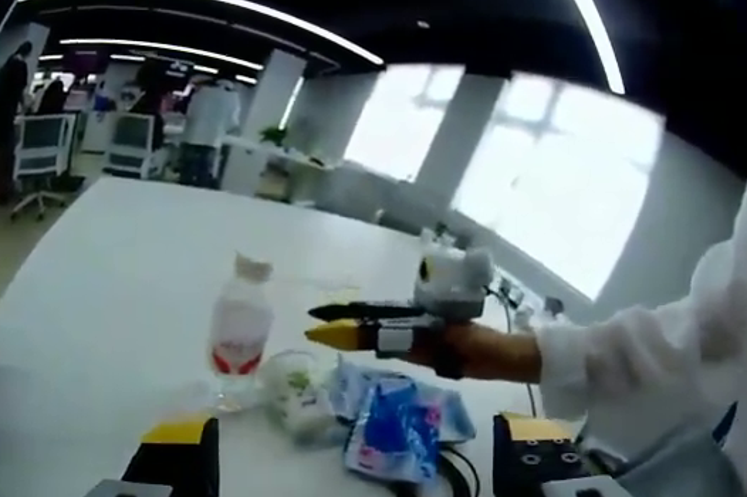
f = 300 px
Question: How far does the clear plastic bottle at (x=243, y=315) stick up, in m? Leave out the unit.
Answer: 0.169

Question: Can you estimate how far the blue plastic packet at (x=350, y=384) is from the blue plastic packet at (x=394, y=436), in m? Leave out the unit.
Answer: 0.102

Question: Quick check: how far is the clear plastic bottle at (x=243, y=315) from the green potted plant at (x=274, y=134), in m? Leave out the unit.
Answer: 3.734

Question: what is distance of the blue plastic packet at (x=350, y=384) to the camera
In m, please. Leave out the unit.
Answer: 0.390

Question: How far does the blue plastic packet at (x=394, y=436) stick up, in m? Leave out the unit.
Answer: 0.043

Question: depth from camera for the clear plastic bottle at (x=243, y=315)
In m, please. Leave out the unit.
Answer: 0.240

